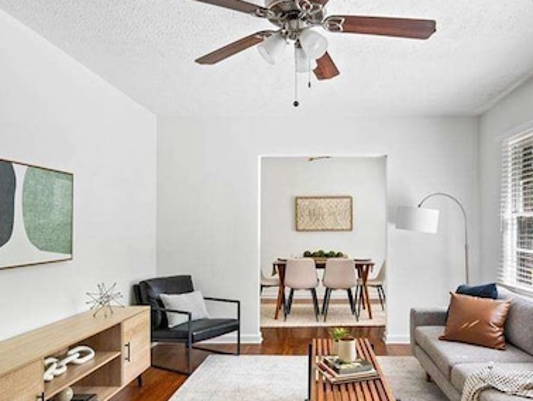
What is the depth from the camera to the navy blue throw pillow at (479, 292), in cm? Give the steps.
Edge pixels: (455, 291), (498, 291)
Real size parallel to the image plane ≈ 35.0 cm
Apparent size = 498 − 455 = 43 px
Focal length ≈ 430 px
Distance = focal length × real size / apparent size = 430 × 35.0 / 43 = 350.0 cm
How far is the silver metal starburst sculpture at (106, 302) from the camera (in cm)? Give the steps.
Edge pixels: (85, 297), (122, 297)
Real size parallel to the image plane ≈ 30.9 cm
Apparent size = 122 − 85 = 37 px
Distance = focal length × real size / apparent size = 430 × 30.9 / 37 = 359.1 cm
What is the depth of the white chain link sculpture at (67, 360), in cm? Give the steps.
Edge pixels: (42, 376), (94, 350)
Real size parallel to the image plane ≈ 36.0 cm
Apparent size = √((94 − 42)² + (376 − 350)²) = 58 px
Distance = focal length × real size / apparent size = 430 × 36.0 / 58 = 266.9 cm
